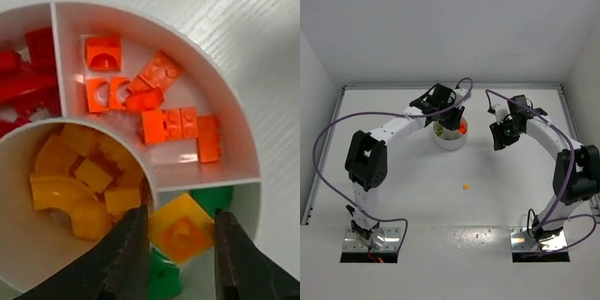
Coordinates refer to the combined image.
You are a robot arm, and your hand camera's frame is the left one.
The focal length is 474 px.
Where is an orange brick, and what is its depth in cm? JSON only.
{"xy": [181, 231], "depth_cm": 14.4}
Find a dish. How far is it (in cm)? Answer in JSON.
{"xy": [175, 87], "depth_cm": 23.8}
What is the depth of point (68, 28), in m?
0.188
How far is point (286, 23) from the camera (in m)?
0.275
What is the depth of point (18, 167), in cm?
19.5
